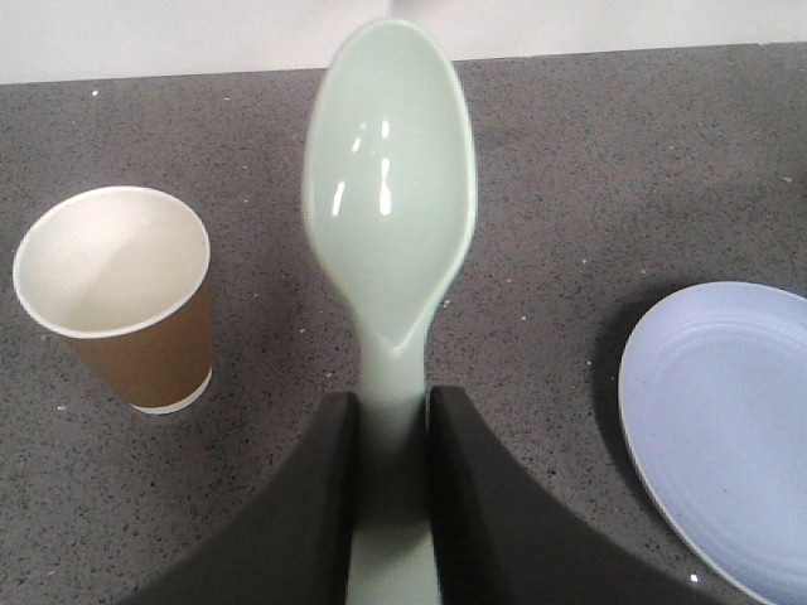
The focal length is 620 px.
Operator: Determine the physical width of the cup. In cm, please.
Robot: 11.7cm
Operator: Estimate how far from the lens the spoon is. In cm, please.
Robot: 12.1cm
